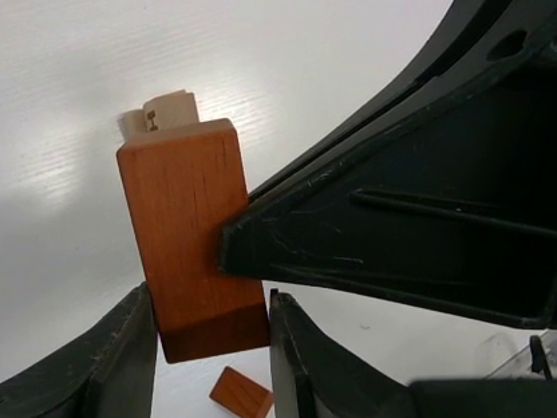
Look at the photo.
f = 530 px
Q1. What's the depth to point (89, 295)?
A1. 37.3 centimetres

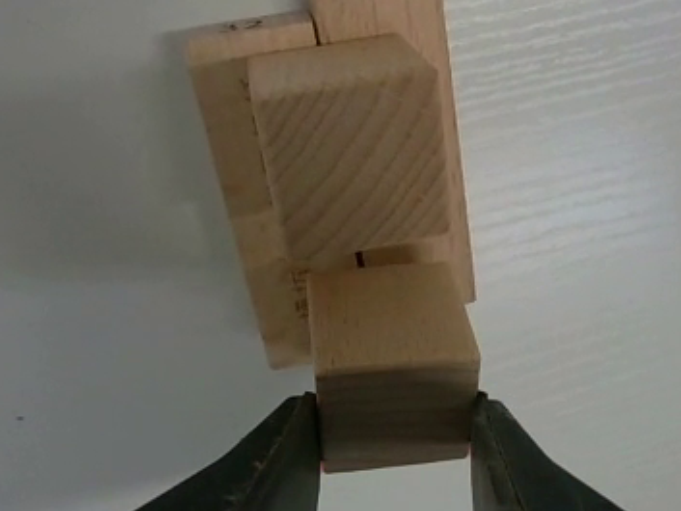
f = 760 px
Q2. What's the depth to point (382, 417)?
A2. 14.0 centimetres

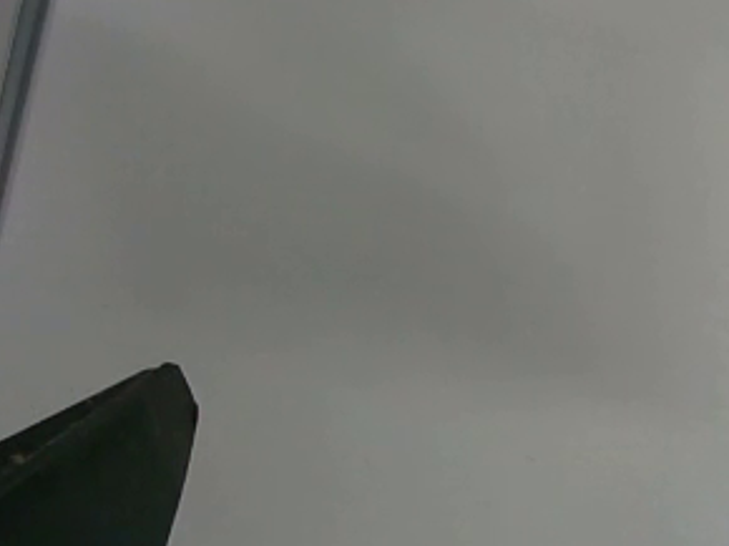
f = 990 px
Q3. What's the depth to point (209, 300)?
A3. 29.2 centimetres

